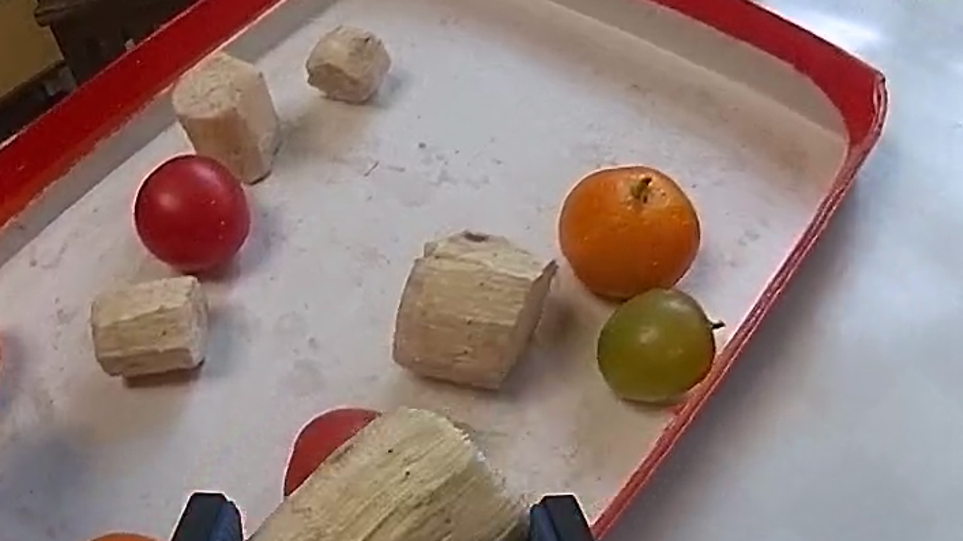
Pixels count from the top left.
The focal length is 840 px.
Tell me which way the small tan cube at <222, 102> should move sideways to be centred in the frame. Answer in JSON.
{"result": "right"}
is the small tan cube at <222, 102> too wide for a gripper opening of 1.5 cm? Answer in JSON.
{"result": true}
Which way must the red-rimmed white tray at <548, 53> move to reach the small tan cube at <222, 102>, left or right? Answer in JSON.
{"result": "left"}
